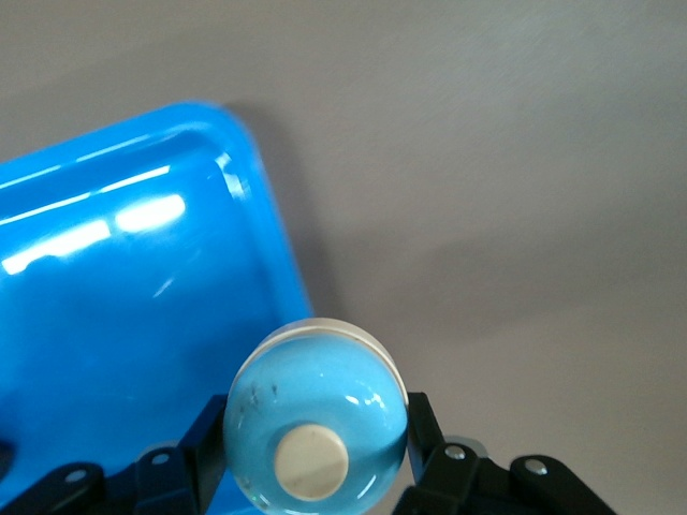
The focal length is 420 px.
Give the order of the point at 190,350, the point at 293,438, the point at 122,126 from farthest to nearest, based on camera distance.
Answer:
the point at 190,350 > the point at 122,126 > the point at 293,438

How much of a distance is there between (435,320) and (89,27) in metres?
0.277

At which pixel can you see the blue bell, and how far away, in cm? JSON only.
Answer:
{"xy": [316, 429], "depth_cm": 11.2}

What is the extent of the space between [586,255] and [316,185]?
6.89 inches

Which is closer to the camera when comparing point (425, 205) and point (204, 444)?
point (204, 444)

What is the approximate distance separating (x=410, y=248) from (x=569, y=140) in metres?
0.114

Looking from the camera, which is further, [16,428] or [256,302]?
[16,428]

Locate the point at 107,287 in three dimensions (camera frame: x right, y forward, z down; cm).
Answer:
(-15.7, 27.2, 1.8)

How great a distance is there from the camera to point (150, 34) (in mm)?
243

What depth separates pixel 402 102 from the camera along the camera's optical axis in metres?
0.245

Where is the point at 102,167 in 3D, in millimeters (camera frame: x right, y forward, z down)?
(-143, 241, -54)

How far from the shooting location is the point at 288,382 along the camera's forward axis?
11.8 cm

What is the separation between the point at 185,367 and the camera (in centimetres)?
28.2

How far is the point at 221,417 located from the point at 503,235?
196mm

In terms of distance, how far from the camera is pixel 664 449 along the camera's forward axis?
283 millimetres

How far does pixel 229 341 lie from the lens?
0.276 m

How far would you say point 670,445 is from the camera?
283 millimetres

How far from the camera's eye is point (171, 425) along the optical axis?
0.291 m
